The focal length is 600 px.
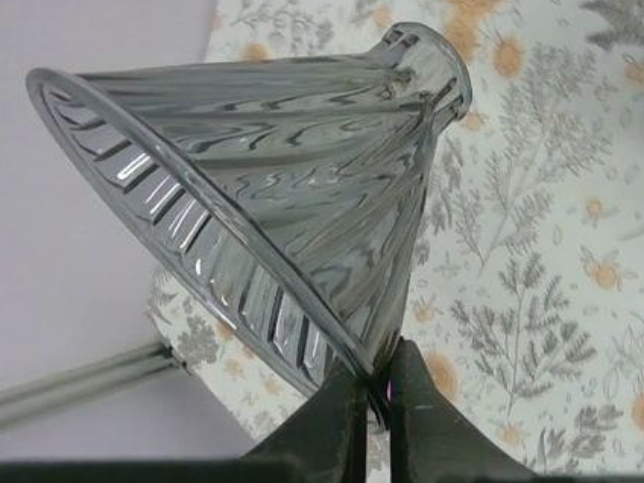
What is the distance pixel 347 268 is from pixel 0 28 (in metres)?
0.437

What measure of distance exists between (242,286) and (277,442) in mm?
101

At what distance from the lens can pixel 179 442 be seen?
676mm

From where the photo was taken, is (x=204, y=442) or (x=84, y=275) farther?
(x=204, y=442)

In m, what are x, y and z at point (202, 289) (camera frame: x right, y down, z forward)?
(-0.036, 0.015, 0.186)

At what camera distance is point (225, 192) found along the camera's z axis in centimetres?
11.5

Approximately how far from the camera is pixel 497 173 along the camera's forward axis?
1.256 feet

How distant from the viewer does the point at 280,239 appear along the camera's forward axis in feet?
0.385

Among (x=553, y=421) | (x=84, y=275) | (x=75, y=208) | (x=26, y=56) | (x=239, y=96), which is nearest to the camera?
(x=239, y=96)

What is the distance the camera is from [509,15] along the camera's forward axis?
0.361 m

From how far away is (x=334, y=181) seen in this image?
0.131 metres

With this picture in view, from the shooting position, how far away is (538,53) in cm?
35.2

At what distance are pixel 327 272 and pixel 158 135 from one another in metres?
0.041

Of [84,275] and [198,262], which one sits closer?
[198,262]

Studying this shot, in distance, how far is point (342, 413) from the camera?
92mm

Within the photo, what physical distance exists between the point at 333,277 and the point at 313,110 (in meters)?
0.041

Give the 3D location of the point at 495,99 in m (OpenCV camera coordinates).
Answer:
(0.111, -0.091, 0.375)

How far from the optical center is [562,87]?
34.4 cm

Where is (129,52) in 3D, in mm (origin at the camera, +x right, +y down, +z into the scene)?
(-161, -160, 532)

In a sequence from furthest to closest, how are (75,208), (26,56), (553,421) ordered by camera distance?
(75,208), (26,56), (553,421)

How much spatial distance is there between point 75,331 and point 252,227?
61.4cm

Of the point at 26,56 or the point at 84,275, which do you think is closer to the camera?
the point at 26,56

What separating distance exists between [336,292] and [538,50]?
292 millimetres
